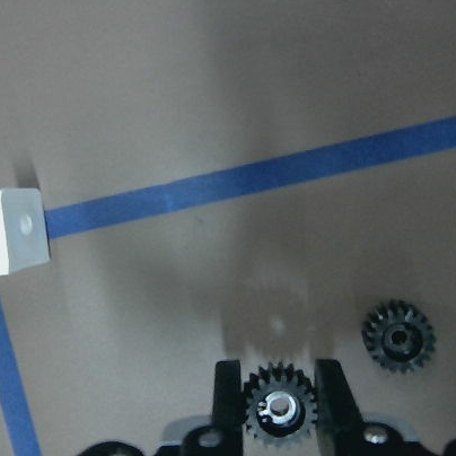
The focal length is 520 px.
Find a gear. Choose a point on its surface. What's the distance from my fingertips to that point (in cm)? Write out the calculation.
Where the fingertips would meet: pixel (277, 394), depth ≈ 16.0 cm
Gear: pixel (397, 333), depth ≈ 17.2 cm
Forward = object depth - fingertip depth = 17.2 - 16.0 = 1.2 cm
Right of the fingertips ≈ 4.1 cm
Down from the fingertips ≈ -1.6 cm
Total distance = sqrt(forward^2 + right^2 + down^2) = sqrt(1.2^2 + 4.1^2 + (-1.6)^2) = 4.6 cm
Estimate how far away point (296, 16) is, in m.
0.168
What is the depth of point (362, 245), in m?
0.173
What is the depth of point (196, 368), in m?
0.180
